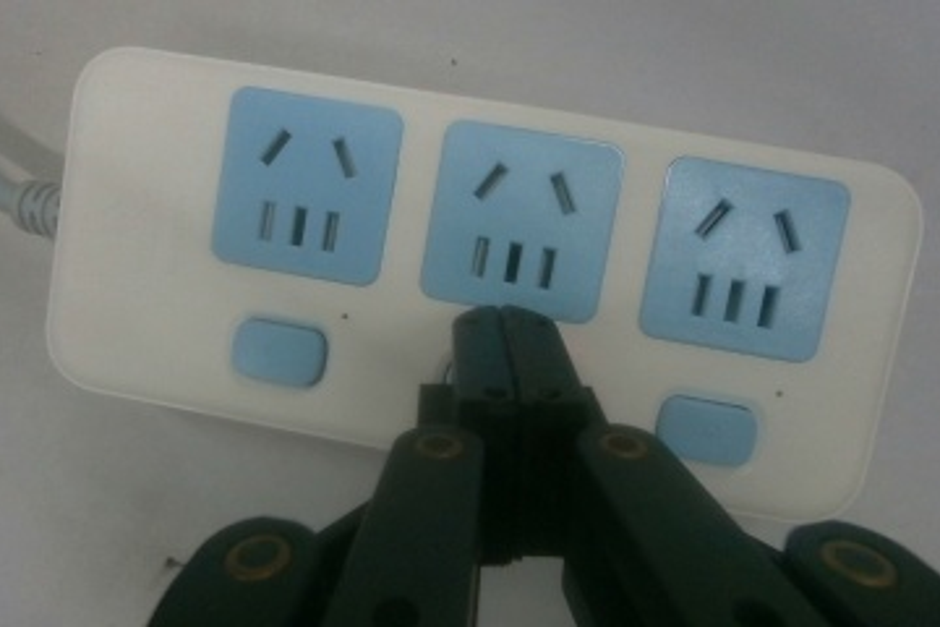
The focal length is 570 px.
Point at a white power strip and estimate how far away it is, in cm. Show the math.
Pixel: (142, 353)
Edges: (61, 214), (890, 352)
Apparent size = √((890 - 61)² + (352 - 214)²) = 840 px
Real size ≈ 16.1 cm
Distance from the camera = focal length × real size / apparent size = 570 × 16.1 / 840 = 10.9 cm
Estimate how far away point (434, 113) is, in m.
0.107
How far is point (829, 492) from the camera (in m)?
0.106
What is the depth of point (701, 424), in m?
0.106
